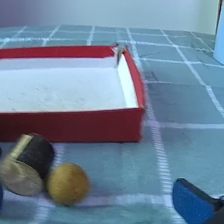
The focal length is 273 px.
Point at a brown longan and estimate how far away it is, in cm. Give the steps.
Location: (67, 183)
Edge pixels: (47, 178), (88, 190)
Apparent size = sqrt((88 - 47)**2 + (190 - 178)**2) = 43 px
Physical size ~ 2.8 cm
Distance = focal length * physical size / apparent size = 273 * 2.8 / 43 = 17.8 cm
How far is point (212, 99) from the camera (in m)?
0.32
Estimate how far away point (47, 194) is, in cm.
18.7
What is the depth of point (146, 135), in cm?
25.4
